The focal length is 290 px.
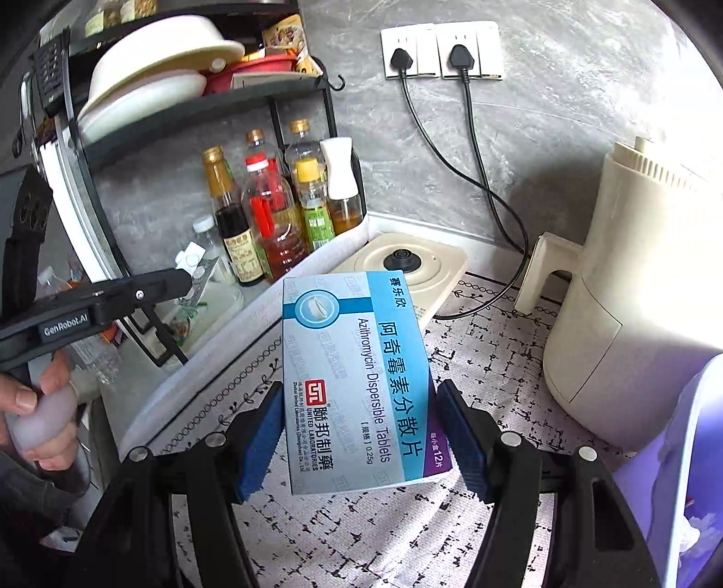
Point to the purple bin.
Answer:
(676,466)

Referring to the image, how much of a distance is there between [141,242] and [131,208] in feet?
0.218

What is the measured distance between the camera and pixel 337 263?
492 millimetres

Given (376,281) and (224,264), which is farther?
(224,264)

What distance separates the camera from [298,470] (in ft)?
0.294

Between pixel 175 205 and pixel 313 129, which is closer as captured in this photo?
pixel 175 205

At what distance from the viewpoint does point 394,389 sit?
0.358 ft

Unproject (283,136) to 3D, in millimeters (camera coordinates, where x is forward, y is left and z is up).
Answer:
(523, 165, 338)

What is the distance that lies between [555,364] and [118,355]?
0.668 meters

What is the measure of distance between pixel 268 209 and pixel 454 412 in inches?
15.18

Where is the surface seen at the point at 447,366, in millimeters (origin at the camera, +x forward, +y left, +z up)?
(306, -98, -81)

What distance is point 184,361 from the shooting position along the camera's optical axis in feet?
1.002

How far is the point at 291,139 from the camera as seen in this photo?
0.519 meters

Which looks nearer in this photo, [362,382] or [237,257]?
[362,382]

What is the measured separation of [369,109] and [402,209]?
0.189 meters

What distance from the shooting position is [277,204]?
395 mm

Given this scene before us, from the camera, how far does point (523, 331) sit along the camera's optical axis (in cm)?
32.7

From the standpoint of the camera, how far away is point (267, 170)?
1.250ft
